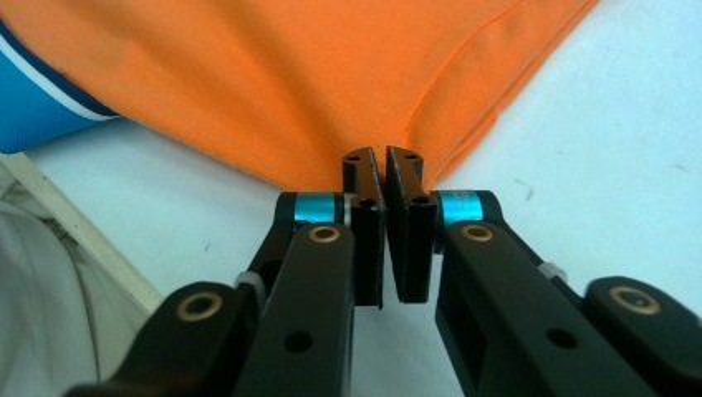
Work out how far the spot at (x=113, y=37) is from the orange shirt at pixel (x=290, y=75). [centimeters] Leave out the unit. 7.9
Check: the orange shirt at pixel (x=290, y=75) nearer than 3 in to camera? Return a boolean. False
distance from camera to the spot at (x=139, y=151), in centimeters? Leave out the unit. 13.9
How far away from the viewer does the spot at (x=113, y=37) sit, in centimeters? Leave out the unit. 15.2
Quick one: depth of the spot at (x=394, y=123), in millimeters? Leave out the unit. 129
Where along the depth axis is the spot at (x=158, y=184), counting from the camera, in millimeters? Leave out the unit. 132
